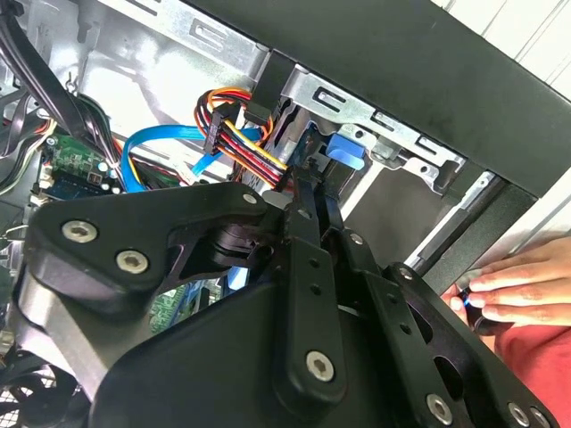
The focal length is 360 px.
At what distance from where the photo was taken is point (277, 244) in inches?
4.12

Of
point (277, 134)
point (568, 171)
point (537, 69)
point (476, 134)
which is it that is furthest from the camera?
point (568, 171)

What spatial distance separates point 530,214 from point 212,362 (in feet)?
1.386

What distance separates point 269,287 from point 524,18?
319 mm

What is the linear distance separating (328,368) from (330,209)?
0.082m

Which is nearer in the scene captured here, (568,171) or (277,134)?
(277,134)

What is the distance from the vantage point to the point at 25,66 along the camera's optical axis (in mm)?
153

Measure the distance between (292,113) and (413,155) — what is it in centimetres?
6.8

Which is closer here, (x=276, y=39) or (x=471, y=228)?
(x=276, y=39)

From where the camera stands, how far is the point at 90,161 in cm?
29.6

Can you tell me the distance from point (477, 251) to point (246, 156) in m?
0.116

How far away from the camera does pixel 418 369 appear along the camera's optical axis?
0.072 metres

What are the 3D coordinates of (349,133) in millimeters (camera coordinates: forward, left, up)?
(146, -27, 33)

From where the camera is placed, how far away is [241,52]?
0.391 feet

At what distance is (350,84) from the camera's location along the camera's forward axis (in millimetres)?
123

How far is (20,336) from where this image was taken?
0.077 m

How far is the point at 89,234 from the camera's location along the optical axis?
70mm

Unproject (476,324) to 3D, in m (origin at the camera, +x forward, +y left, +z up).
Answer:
(0.392, -0.216, -0.125)

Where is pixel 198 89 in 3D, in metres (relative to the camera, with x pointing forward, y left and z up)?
(0.288, 0.069, 0.100)

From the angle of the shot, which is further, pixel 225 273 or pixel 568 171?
pixel 568 171

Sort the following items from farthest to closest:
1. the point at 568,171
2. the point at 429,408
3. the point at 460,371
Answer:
the point at 568,171 → the point at 460,371 → the point at 429,408

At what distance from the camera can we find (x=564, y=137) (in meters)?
0.138
